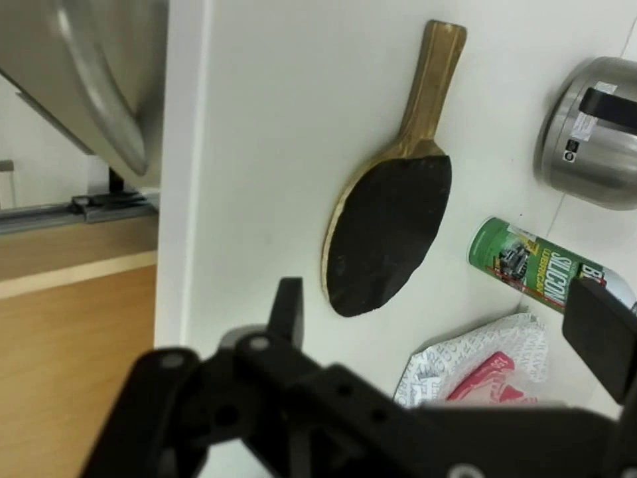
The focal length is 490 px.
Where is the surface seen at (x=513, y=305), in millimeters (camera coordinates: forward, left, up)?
(787, -322, -109)

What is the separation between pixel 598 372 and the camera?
137 mm

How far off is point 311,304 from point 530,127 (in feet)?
1.119

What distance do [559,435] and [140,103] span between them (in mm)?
310

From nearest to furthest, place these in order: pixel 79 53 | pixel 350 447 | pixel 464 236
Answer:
pixel 350 447 < pixel 79 53 < pixel 464 236

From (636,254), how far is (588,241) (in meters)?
0.071

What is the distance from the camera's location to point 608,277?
47.4 centimetres

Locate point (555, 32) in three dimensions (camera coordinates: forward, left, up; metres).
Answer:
(0.493, -0.245, 0.214)

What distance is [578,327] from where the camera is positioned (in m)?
0.148

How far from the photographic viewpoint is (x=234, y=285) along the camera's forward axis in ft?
1.101

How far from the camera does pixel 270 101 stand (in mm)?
288

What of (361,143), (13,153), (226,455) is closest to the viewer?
(361,143)

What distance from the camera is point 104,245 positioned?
380 mm

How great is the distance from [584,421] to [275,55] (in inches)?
9.61

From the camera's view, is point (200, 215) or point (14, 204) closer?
point (200, 215)

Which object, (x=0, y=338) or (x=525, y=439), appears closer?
(x=525, y=439)

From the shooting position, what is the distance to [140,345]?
0.516 m

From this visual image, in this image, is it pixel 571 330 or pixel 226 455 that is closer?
pixel 571 330

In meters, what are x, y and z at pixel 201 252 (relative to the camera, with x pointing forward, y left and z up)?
(0.304, 0.072, -0.008)

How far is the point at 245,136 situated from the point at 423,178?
0.181 meters

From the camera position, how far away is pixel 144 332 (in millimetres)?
513

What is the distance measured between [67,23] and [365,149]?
202 mm

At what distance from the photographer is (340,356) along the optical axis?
1.562ft
